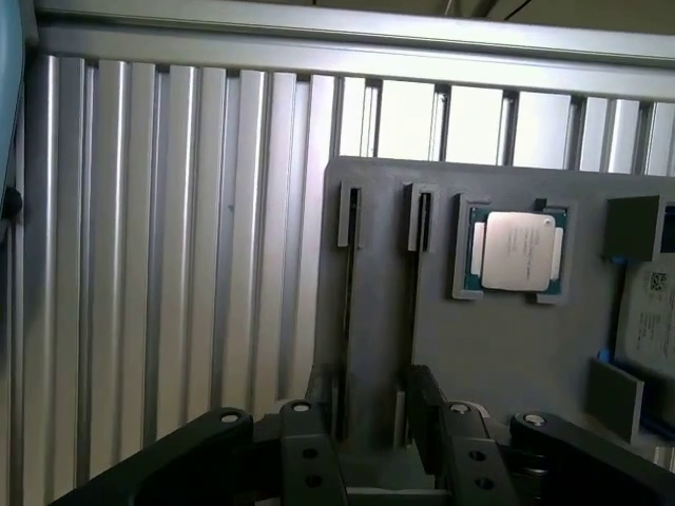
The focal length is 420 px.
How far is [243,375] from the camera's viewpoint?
0.250 metres

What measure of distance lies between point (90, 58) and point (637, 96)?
319 millimetres

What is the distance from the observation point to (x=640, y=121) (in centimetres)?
24.4

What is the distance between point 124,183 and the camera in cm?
24.3

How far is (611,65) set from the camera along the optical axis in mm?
243

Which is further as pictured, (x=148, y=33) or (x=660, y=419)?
(x=148, y=33)

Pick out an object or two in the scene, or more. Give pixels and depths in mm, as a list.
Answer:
- processor (517,252): 223 mm
- slatted metal desk (159,265): 248 mm
- ram (348,306): 238 mm
- hard drive (653,317): 210 mm
- grey holder (506,359): 241 mm

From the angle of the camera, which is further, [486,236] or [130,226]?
[130,226]

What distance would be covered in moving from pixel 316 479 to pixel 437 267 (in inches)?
6.86

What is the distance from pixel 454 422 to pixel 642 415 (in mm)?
177

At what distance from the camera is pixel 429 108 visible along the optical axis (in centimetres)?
24.0

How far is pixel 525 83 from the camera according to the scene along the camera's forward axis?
0.239m

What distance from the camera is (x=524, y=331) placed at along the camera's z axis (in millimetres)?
240

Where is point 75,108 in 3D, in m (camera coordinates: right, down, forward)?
(-0.152, -0.087, 0.239)

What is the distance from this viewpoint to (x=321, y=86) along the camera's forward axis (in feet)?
0.784

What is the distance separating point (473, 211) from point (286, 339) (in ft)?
0.427

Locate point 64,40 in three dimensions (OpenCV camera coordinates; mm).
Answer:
(-156, -125, 235)

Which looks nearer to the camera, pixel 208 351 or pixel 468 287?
pixel 468 287
